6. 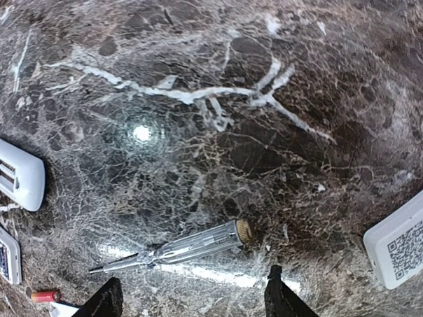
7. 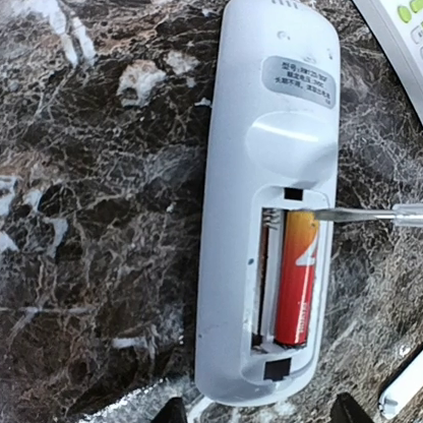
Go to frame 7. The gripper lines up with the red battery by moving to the right.
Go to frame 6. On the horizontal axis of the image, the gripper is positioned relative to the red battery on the right.
